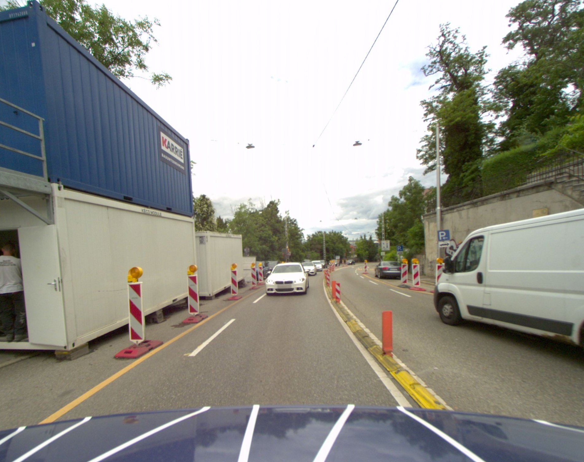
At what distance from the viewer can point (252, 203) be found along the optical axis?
34.7 metres

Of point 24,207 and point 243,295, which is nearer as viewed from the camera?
point 24,207

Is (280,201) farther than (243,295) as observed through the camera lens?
Yes

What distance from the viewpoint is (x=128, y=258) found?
603 centimetres

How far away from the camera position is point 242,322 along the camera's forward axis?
7.49m

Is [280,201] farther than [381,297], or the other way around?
[280,201]

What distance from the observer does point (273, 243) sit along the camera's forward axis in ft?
136

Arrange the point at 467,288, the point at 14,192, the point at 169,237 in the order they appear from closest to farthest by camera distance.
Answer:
the point at 14,192
the point at 467,288
the point at 169,237

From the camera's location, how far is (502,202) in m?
14.3

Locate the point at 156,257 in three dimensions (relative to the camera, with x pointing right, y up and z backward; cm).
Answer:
(-378, -73, -729)

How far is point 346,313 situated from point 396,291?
703 centimetres

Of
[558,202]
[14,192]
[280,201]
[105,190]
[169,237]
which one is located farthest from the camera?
[280,201]

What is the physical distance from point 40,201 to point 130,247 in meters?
2.38

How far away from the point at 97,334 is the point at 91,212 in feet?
7.78

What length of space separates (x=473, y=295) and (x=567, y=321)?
1.72 metres

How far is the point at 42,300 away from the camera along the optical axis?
3929mm

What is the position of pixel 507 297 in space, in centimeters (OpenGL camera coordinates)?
(355, -115, -511)

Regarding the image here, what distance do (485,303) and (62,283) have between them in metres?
7.49

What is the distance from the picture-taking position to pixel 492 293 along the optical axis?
5.42 meters

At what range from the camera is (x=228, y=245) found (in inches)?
569

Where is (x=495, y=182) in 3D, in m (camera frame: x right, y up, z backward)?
(10.44, 2.38, -16.69)

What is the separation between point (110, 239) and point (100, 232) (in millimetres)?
344

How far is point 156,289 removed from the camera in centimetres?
718
